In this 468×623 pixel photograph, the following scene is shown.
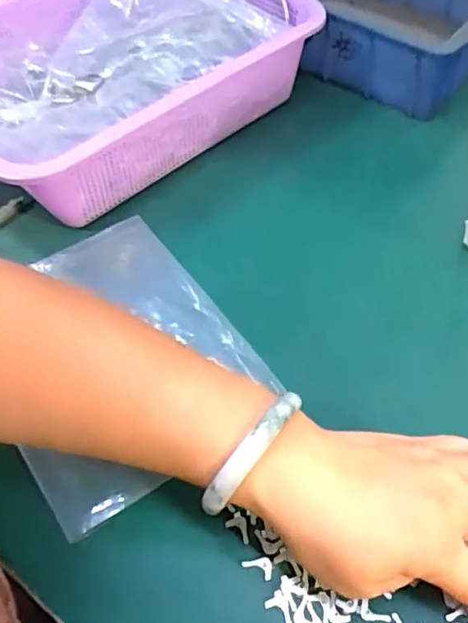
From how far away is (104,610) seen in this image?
28.9 centimetres

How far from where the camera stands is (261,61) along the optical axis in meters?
0.441

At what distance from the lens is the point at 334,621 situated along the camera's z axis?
0.868ft

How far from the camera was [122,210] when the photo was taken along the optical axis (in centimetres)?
45.7

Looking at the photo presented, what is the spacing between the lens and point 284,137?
0.512 m

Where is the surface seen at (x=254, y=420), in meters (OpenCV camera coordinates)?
(0.011, 0.049, 0.243)

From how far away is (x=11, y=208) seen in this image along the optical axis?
477 mm

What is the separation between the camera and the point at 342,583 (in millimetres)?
230

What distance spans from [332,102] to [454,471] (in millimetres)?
403

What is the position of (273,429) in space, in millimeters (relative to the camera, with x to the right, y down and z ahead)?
(19, 53, 241)

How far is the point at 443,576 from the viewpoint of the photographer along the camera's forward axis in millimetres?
224

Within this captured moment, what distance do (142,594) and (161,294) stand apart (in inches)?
7.81

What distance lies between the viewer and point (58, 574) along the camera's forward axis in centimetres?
30.3

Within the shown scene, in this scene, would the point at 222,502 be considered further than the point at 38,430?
No

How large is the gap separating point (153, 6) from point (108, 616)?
18.28 inches

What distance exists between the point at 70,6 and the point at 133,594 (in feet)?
1.592

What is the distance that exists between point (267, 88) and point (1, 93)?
8.51 inches

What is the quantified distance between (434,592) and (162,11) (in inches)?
18.94

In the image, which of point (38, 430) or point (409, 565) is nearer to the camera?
point (409, 565)

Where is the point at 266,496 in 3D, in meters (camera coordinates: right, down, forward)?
(0.015, 0.080, 0.235)
